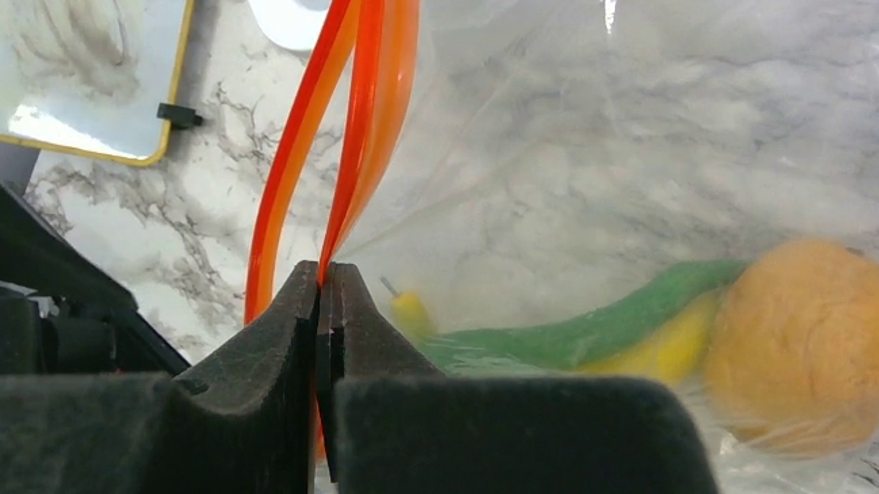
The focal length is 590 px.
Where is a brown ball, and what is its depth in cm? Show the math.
Pixel: (814, 320)
Endpoints: (781, 450), (835, 242)
Apparent span = sqrt((835 - 781)^2 + (450 - 242)^2) = 215 px
Real span ≈ 9.1 cm
Depth = focal length * real span / apparent span = 590 * 9.1 / 215 = 25.0 cm
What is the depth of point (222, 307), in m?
0.47
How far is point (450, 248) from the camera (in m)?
0.37
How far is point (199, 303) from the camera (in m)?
0.49
